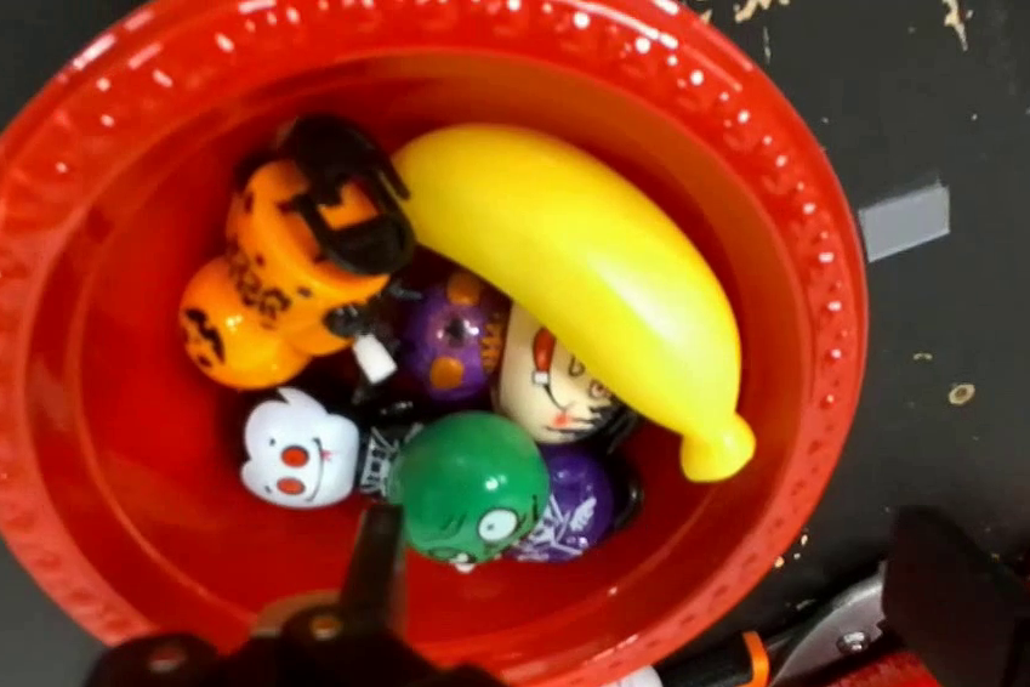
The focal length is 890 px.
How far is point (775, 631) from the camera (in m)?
0.31
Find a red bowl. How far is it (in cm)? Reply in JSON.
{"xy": [96, 429], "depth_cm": 18.1}
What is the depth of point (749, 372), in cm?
17.9
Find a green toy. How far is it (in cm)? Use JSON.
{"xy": [467, 475], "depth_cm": 18.2}
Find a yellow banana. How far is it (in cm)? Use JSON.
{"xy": [522, 208], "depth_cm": 15.4}
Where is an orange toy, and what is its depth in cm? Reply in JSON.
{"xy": [273, 307], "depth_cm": 16.5}
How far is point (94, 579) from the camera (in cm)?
18.1
